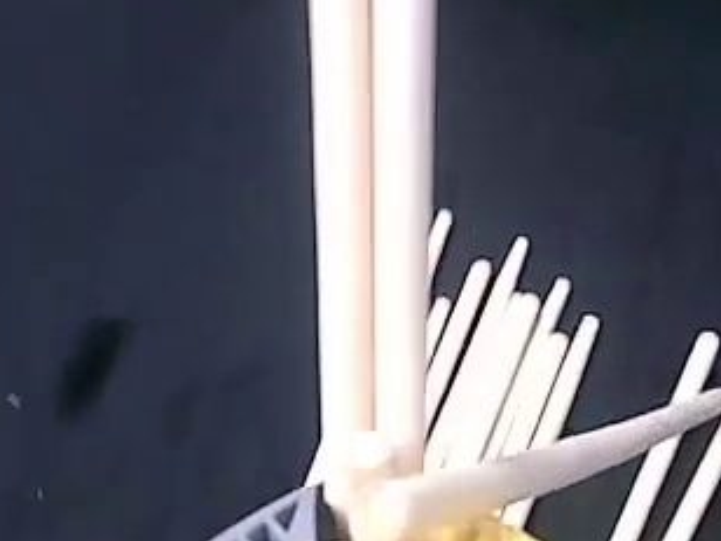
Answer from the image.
The spot at pixel column 176, row 148 sits 0.402 metres from the camera.
The estimated distance from the spot at pixel column 176, row 148 to the spot at pixel column 665, row 307 is 0.191 metres.
Relative to the camera, the spot at pixel column 172, row 223 sits at a depth of 0.382 metres.
The spot at pixel column 665, row 307 sits 0.311 metres from the camera.
Comparing how far the spot at pixel column 253, row 160 and the spot at pixel column 623, row 345 are from the camera, the farther is the spot at pixel column 253, row 160.
